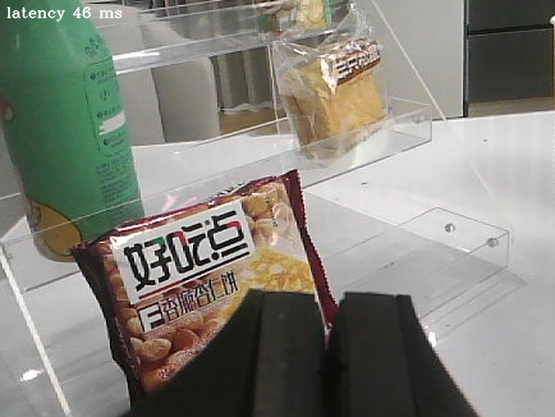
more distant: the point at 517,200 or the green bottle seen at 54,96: The point at 517,200
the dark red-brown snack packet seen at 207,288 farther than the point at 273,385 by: 10.8 inches
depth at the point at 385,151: 19.6 inches
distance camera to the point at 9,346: 19.5 inches
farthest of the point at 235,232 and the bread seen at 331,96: The bread seen at 331,96
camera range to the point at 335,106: 18.3 inches
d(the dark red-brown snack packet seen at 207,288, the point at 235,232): 1.4 inches
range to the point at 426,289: 19.2 inches
